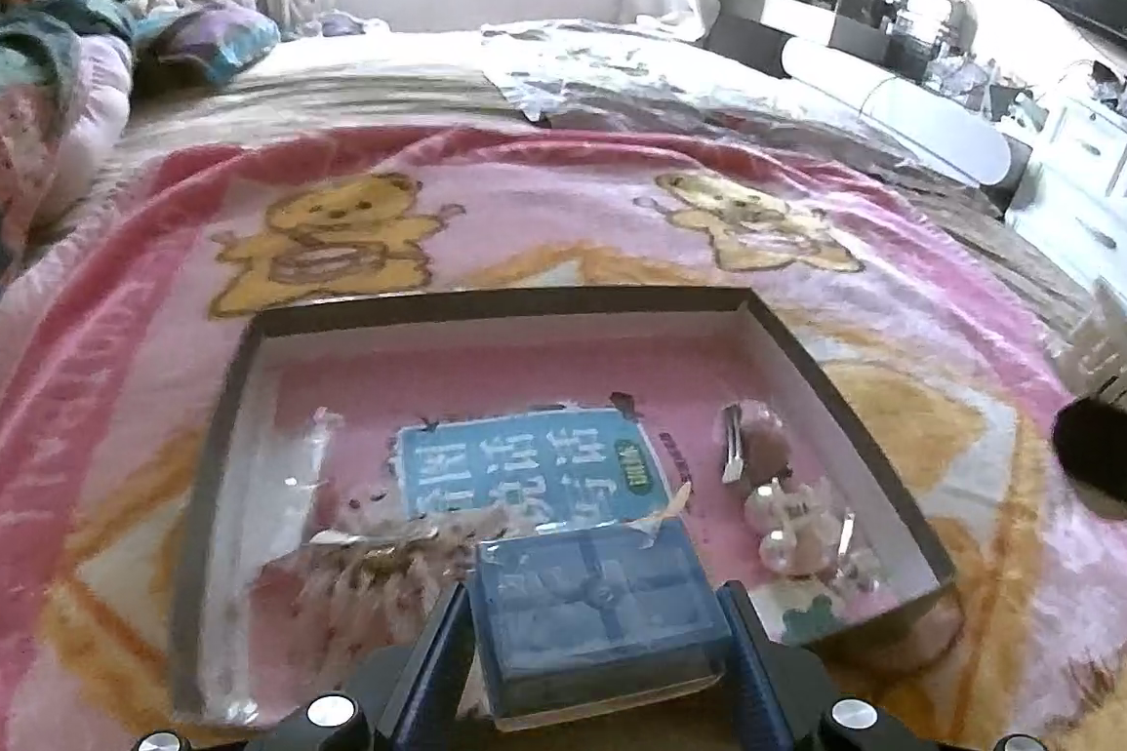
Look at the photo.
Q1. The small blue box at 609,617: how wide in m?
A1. 0.042 metres

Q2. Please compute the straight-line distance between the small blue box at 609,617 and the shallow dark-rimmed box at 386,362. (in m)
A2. 0.261 metres

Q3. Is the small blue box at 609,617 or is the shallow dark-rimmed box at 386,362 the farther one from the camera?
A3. the shallow dark-rimmed box

